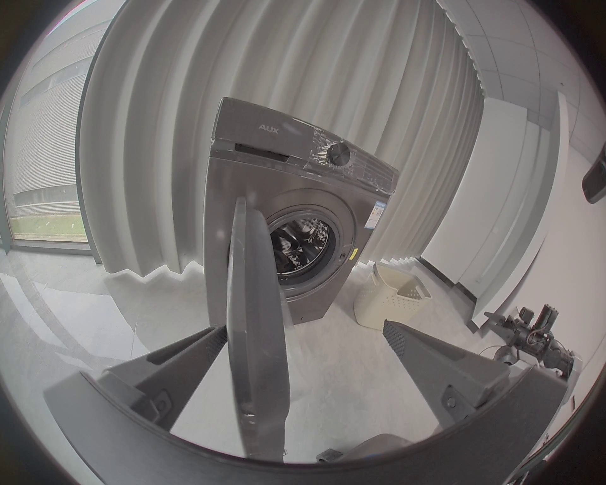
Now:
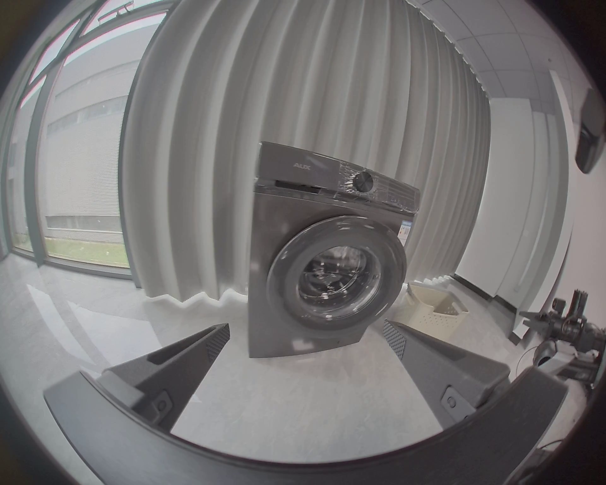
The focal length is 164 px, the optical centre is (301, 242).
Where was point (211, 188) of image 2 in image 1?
[171, 150]
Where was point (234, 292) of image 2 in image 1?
[196, 265]
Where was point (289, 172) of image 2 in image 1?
[253, 135]
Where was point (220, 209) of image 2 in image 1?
[180, 174]
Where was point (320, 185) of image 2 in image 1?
[289, 152]
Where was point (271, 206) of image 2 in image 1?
[230, 173]
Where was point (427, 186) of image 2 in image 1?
[405, 169]
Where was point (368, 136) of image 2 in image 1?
[352, 108]
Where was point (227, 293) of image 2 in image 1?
[189, 266]
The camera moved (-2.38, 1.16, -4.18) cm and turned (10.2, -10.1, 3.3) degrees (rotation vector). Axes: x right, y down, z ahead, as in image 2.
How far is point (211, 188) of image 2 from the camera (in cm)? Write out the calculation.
Match in image 1: (171, 150)
Lens distortion: too large to triangulate
Estimated depth ≈ 67.2 cm
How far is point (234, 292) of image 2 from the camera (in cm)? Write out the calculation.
Match in image 1: (196, 265)
Lens distortion: too large to triangulate
Estimated depth ≈ 101.6 cm
